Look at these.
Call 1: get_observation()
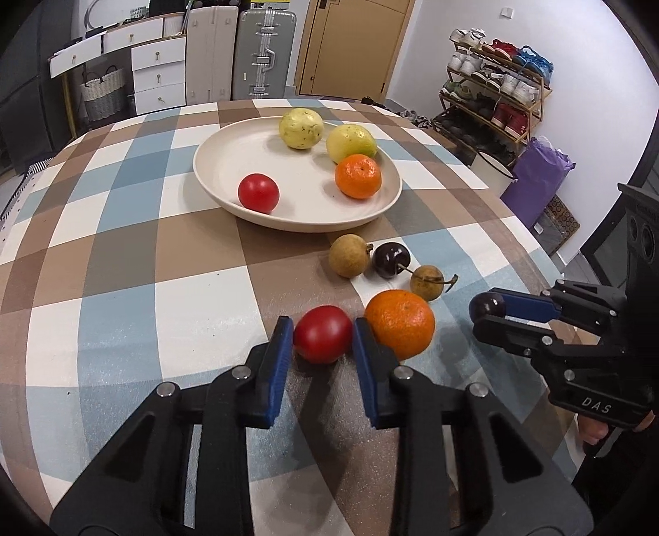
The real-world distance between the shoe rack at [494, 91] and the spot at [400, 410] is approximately 195 cm.
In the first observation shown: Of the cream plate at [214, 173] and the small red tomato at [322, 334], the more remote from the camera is the cream plate.
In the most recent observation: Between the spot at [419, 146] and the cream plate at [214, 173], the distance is 40 cm.
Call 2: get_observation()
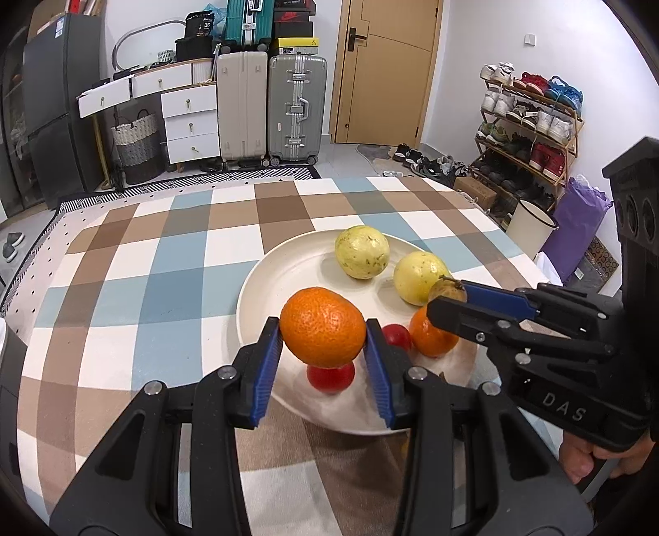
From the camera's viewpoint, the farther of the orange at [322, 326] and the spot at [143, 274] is the spot at [143, 274].
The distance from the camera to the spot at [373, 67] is 189 cm.
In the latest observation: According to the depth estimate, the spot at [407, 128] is 244 cm from the camera.
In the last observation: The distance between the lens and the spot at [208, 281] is 27 cm.
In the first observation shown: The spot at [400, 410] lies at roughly 6 cm from the camera.
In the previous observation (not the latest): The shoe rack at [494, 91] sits 112 cm from the camera.
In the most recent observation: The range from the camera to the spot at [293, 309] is 12 cm.
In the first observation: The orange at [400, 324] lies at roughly 14 cm from the camera.
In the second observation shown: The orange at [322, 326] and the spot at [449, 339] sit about 15 cm from each other.
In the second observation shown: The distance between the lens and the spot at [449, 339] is 19 cm.
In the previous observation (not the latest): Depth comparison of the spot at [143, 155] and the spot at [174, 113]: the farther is the spot at [174, 113].
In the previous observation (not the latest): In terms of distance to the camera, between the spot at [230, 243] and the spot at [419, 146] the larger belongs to the spot at [419, 146].
